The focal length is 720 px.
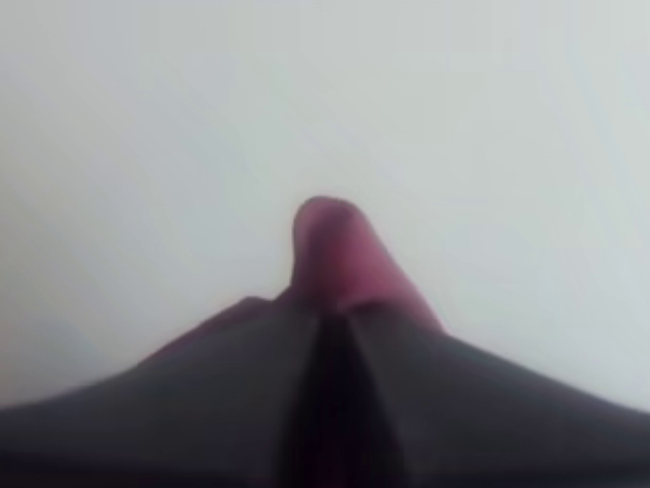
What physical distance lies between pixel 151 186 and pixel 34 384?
312 millimetres

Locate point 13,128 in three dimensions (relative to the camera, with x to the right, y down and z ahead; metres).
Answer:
(-0.312, -0.107, 0.662)

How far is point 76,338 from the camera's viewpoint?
2.394ft

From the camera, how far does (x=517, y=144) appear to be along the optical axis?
545 mm

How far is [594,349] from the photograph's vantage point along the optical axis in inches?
23.10

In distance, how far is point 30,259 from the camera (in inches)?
28.00

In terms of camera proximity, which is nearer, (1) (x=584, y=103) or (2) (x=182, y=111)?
(1) (x=584, y=103)

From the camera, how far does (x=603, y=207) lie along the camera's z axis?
0.544m

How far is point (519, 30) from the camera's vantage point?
0.513 meters

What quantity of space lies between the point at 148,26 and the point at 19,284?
32.6 centimetres

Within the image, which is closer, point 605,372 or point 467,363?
point 467,363

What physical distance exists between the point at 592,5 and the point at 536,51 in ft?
0.187

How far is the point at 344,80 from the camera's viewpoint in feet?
1.842

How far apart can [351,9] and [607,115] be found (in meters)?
0.219

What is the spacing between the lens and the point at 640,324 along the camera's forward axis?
569 millimetres

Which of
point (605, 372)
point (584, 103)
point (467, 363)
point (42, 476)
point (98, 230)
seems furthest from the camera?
point (98, 230)

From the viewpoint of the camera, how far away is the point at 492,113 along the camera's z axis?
0.541 metres

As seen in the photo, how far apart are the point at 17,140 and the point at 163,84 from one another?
18.3 centimetres

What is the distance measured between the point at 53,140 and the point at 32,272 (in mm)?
152

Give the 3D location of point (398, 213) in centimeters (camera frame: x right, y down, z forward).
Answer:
(6.1, -2.4, 58.9)

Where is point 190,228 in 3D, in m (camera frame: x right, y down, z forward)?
(-0.122, -0.013, 0.644)

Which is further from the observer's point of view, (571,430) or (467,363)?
(467,363)

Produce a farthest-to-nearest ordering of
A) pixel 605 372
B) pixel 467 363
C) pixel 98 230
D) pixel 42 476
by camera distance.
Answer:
pixel 98 230 > pixel 605 372 > pixel 467 363 > pixel 42 476
